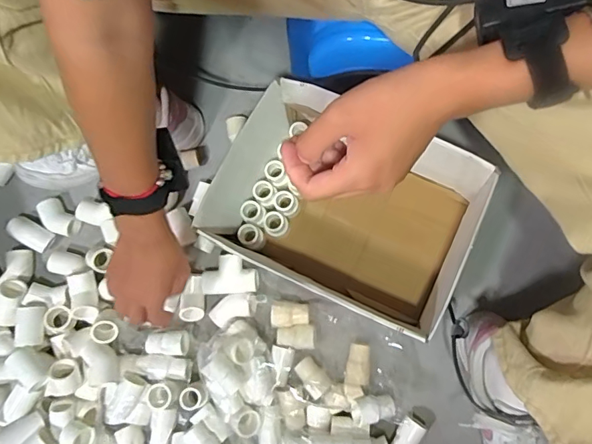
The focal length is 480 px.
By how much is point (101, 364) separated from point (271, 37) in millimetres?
525

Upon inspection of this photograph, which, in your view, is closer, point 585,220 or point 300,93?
point 585,220

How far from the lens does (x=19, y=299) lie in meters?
0.662

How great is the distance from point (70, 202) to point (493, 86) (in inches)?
25.83

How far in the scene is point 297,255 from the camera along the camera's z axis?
0.657 meters

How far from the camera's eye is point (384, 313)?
2.047 feet

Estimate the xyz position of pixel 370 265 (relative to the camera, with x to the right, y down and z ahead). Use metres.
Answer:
(0.105, 0.059, 0.654)

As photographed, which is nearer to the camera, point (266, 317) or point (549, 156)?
point (549, 156)

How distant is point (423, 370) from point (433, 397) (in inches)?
1.39

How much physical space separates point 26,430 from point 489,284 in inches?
24.01

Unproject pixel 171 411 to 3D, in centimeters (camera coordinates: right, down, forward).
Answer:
(-15.4, 23.9, 63.6)

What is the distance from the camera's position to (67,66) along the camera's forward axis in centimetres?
33.9

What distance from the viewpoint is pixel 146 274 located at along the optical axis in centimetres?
53.6

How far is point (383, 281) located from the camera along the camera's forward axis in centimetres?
64.4

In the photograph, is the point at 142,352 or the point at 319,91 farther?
the point at 142,352

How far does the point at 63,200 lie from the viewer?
2.428ft

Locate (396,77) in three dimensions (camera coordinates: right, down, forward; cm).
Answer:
(6.3, -9.0, 29.0)

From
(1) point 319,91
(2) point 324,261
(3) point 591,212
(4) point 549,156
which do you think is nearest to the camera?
(3) point 591,212

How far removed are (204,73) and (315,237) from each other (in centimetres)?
30.8

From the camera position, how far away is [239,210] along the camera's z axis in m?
0.638

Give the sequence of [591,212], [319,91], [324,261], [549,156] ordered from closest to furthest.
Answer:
1. [591,212]
2. [549,156]
3. [319,91]
4. [324,261]

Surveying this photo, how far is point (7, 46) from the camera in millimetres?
425

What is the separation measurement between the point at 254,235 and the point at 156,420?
0.868 ft
